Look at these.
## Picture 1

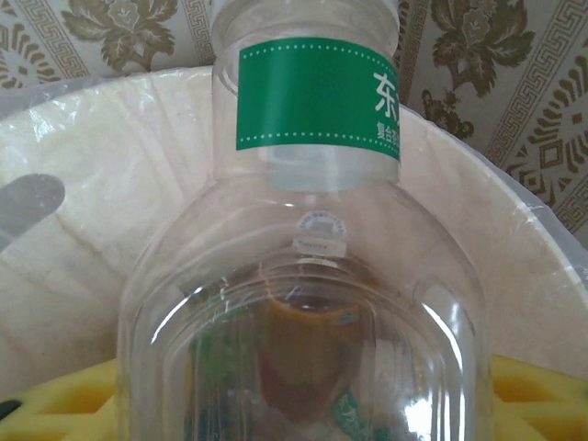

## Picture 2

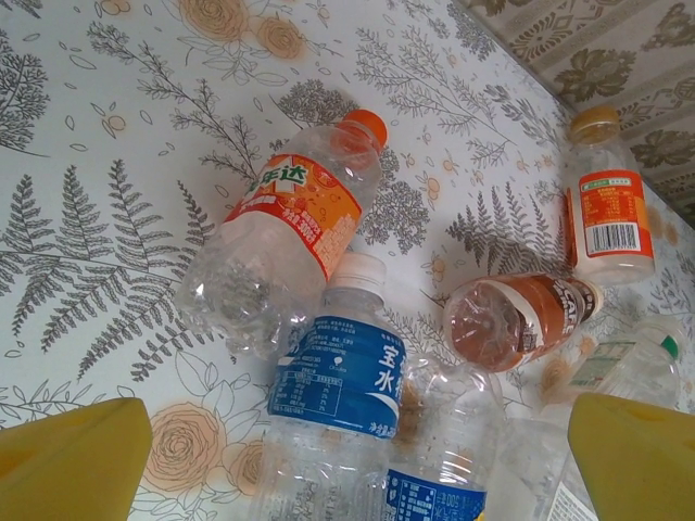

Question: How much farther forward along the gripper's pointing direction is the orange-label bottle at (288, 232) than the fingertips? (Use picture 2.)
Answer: Approx. 9.8 centimeters

